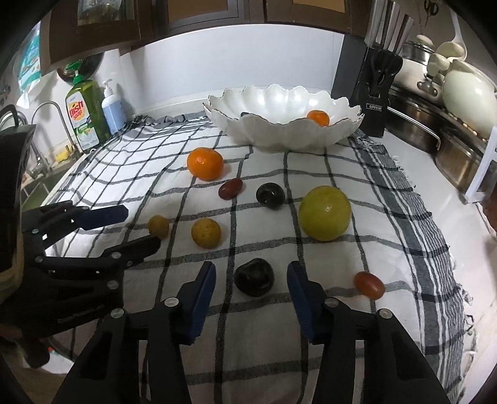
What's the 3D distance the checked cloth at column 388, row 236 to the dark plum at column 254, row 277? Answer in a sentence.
The checked cloth and the dark plum sit about 14.6 centimetres from each other.
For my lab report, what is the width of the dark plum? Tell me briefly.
The dark plum measures 2.9 centimetres across.
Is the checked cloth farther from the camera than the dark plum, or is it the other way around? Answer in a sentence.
Of the checked cloth and the dark plum, the one sitting further away is the checked cloth.
